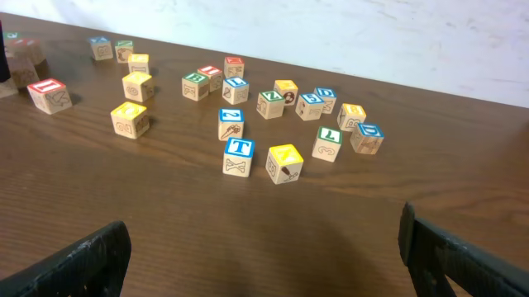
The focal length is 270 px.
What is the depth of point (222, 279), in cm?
21.0
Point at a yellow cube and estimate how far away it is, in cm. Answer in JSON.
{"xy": [283, 160], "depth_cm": 28.4}
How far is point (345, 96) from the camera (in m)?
0.485
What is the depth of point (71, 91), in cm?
38.4
